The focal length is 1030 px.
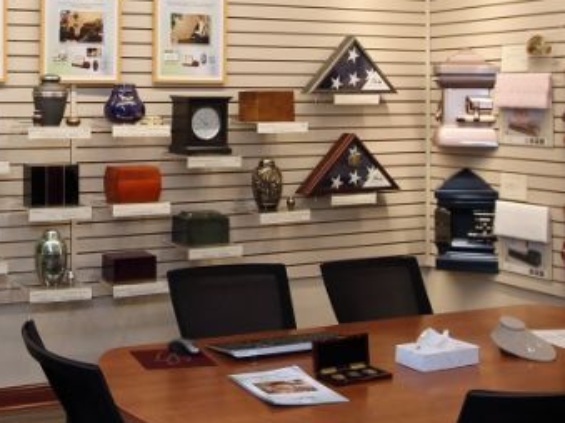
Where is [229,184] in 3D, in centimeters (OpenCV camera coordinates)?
(-31, -16, 613)

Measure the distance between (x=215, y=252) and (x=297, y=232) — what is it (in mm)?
776

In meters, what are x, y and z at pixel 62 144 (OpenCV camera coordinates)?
(-1.20, -0.37, 5.68)

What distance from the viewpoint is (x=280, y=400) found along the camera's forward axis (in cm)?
296

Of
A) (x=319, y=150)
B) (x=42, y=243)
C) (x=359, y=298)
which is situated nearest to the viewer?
(x=359, y=298)

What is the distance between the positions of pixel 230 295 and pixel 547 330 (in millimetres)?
1271

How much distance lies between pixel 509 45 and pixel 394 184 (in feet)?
3.55

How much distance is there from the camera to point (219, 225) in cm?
584

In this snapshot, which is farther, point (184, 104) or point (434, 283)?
point (434, 283)

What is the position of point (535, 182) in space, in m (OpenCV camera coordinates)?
(1.44, -0.17, 5.82)

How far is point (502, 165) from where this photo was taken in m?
6.08

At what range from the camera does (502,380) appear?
3.24m

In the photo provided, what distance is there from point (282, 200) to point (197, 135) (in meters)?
0.86

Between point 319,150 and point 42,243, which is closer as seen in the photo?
point 42,243

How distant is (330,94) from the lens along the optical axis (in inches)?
249

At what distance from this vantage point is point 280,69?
6.28 m

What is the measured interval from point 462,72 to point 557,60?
0.63 meters

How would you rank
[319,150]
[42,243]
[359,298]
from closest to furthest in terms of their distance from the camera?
1. [359,298]
2. [42,243]
3. [319,150]

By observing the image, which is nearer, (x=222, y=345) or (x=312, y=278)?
(x=222, y=345)

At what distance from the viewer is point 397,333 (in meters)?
3.93

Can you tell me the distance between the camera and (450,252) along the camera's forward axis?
6.25 metres

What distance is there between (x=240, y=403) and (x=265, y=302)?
4.18ft

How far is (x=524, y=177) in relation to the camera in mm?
5896
